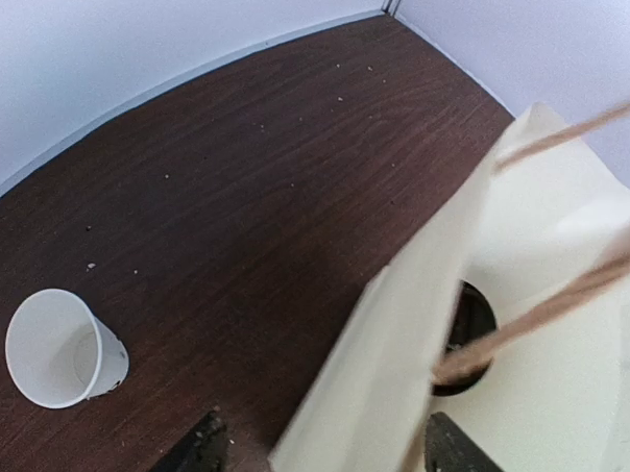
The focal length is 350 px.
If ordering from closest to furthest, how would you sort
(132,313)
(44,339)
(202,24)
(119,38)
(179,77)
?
(44,339) → (132,313) → (119,38) → (202,24) → (179,77)

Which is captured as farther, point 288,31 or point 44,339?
point 288,31

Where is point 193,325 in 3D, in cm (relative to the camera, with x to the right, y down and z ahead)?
(-12.3, 8.9, 33.2)

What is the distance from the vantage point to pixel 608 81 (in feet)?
1.50

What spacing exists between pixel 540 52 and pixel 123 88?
737 mm

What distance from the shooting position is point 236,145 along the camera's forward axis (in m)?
0.43

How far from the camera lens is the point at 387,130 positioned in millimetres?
502

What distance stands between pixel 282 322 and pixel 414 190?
25.3 cm

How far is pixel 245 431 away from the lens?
0.30m

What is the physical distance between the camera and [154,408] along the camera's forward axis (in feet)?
0.94

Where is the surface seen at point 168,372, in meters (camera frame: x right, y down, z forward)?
(-0.145, 0.133, 0.306)

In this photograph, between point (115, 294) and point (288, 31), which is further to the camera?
point (288, 31)

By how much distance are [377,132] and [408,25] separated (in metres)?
0.39

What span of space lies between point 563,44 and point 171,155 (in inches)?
27.86

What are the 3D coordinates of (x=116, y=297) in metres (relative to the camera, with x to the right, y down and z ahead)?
(-0.209, 0.063, 0.325)

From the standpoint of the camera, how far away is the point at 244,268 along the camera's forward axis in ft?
1.21

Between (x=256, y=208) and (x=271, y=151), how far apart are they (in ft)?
0.29

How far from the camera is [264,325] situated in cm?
34.8

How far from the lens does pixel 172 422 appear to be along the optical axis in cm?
28.6

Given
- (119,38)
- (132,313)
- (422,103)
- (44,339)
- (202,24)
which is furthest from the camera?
(422,103)

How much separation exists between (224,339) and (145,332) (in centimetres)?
8.3

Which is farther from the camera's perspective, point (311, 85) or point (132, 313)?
point (311, 85)

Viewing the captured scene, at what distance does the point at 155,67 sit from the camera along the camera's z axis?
0.43m
